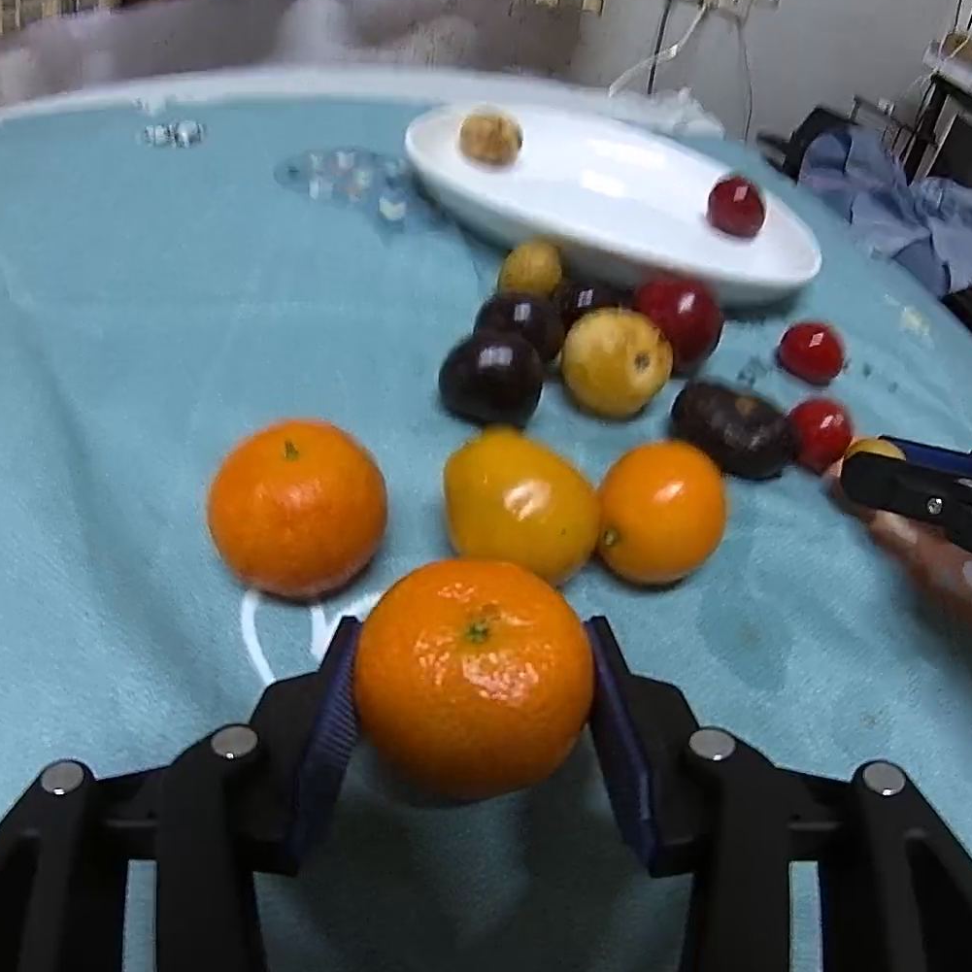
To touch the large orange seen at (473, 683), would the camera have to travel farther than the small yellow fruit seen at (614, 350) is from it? No
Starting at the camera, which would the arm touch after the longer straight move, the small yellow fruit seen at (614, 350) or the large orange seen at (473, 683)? The small yellow fruit
